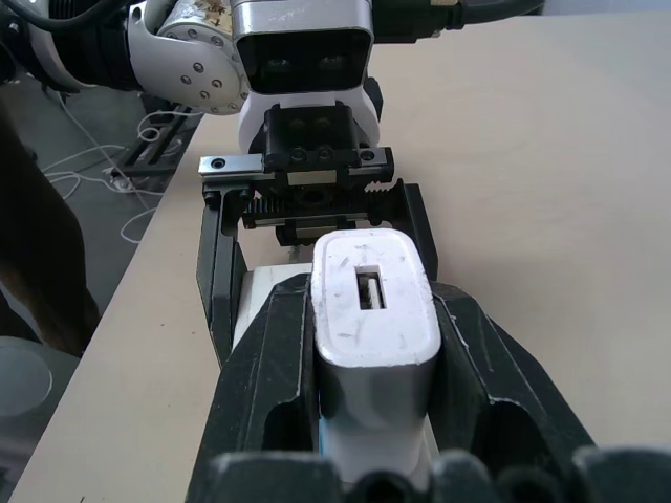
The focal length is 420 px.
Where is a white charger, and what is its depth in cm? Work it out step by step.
Pixel: (375, 322)
Edges: (321, 358), (437, 350)
Span in pixels = √((437 - 321)² + (358 - 350)²) = 116 px
Physical span ≈ 2.0 cm
Distance = focal length · physical span / span in pixels = 420 · 2.0 / 116 = 7.2 cm
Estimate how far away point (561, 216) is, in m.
0.221
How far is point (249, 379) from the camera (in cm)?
6.1
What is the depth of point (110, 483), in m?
0.127
